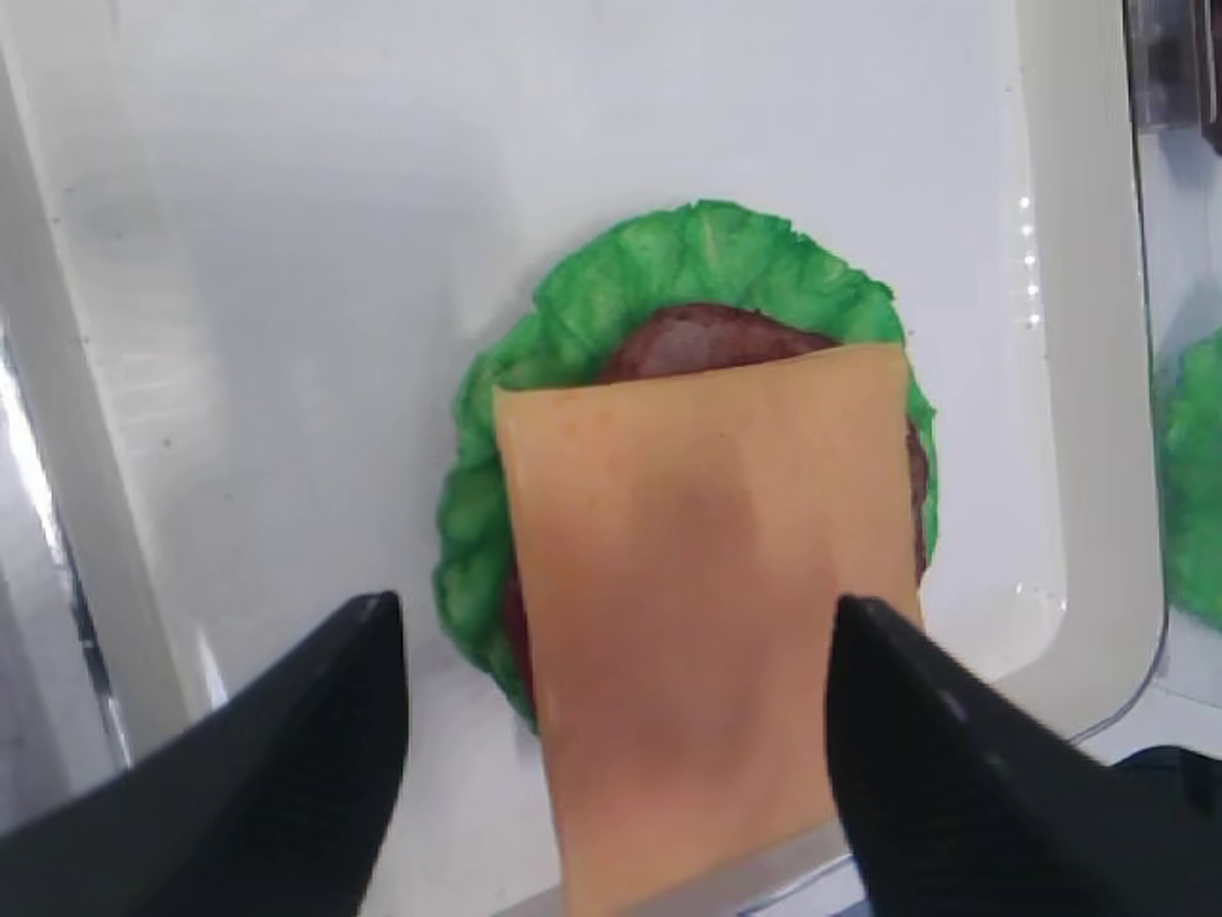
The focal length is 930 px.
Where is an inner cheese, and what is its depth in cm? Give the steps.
Location: (697, 514)
Endpoints: (699, 376), (761, 847)
Apparent size = √((761 - 699)² + (847 - 376)²) = 475 px
True size ≈ 8.5 cm
Depth = focal length × true size / apparent size = 930 × 8.5 / 475 = 16.6 cm
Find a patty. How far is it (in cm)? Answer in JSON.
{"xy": [690, 339], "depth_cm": 16.6}
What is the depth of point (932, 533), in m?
0.215
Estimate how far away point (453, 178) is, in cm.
18.7
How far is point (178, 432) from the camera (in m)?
0.171
